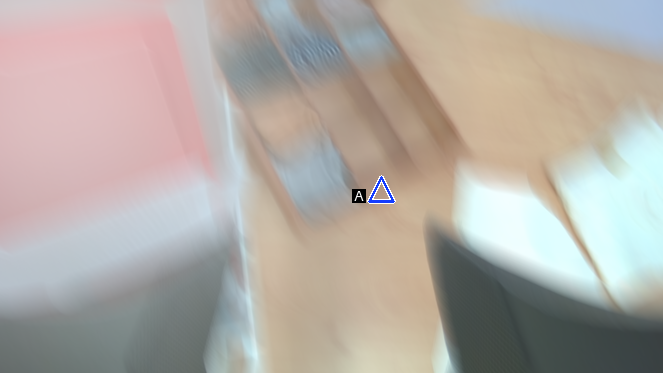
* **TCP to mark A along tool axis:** 18.9 centimetres
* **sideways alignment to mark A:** right by 5.5 centimetres
